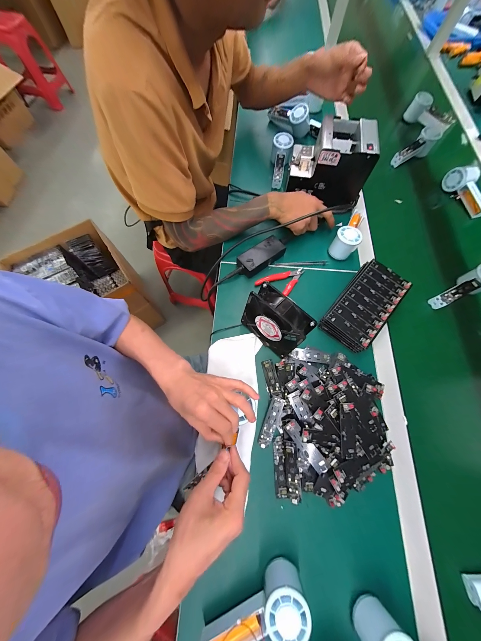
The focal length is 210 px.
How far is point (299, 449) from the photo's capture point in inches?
13.77

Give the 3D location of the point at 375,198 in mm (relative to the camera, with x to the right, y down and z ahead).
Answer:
(501, -452, 764)

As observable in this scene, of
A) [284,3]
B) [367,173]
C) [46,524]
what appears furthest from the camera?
[284,3]

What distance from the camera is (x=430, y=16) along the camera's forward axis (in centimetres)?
108.2

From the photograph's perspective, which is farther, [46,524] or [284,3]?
[284,3]

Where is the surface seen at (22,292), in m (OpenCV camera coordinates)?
(-0.246, -0.032, 0.232)

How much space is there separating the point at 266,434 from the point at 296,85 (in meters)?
0.797

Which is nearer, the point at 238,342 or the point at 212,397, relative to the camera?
the point at 212,397

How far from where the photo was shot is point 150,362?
1.123ft

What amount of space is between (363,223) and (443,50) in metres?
1.195

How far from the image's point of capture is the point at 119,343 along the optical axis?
1.166 ft

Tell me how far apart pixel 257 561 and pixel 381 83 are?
1.933 metres

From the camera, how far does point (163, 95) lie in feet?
1.087

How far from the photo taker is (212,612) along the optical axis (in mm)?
303

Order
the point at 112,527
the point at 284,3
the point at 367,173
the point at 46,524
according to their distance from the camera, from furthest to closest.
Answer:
1. the point at 284,3
2. the point at 367,173
3. the point at 112,527
4. the point at 46,524

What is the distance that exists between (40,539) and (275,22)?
6.700 feet

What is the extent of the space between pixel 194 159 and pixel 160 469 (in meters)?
0.662

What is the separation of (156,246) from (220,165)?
0.613 meters

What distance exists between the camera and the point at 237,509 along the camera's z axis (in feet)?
0.824

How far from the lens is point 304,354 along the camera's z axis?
42.7 centimetres

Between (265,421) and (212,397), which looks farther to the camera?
(265,421)

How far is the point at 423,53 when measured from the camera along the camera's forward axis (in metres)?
0.931

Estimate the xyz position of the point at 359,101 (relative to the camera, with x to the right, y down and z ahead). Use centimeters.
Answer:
(65.8, -120.9, 113.9)
